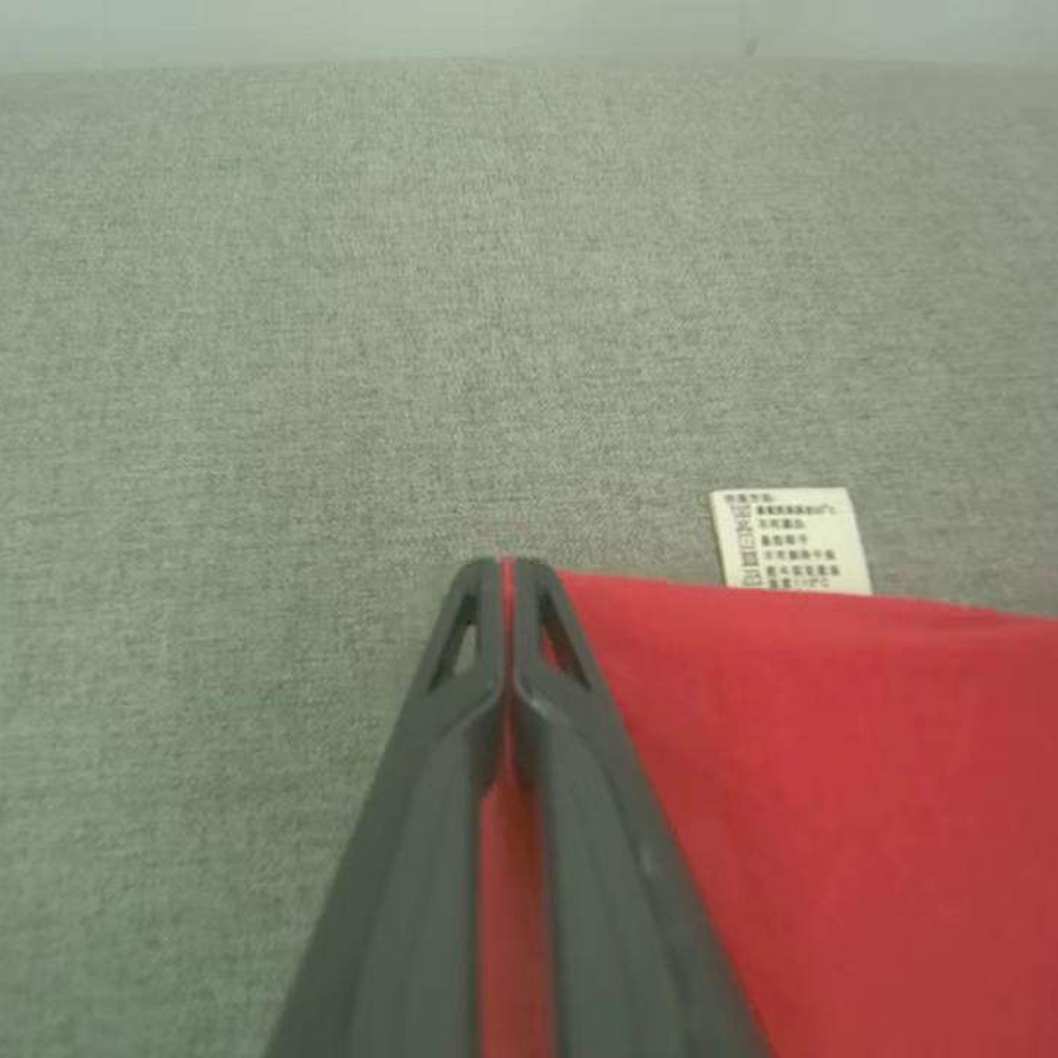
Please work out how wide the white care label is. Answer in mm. 27 mm wide.
